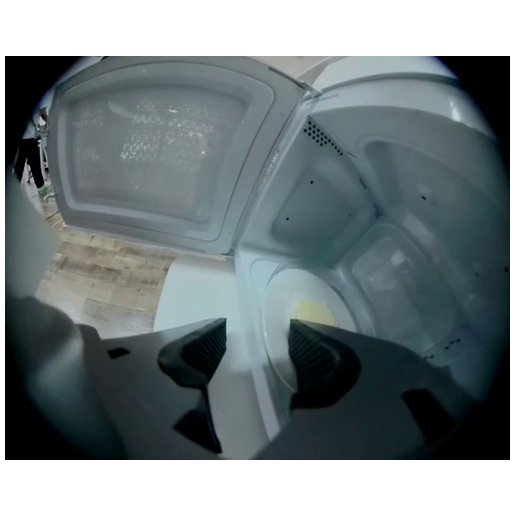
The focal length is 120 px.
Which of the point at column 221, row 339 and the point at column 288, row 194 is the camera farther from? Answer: The point at column 288, row 194
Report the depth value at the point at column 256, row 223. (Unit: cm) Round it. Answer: 15 centimetres
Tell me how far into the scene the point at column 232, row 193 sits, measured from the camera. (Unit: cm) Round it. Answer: 12 centimetres
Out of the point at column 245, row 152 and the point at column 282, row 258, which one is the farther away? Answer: The point at column 282, row 258
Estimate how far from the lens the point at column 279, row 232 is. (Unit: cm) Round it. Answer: 18 centimetres
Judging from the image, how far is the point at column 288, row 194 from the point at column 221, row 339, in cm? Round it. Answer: 16 centimetres
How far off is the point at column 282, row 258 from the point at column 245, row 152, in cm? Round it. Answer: 15 centimetres
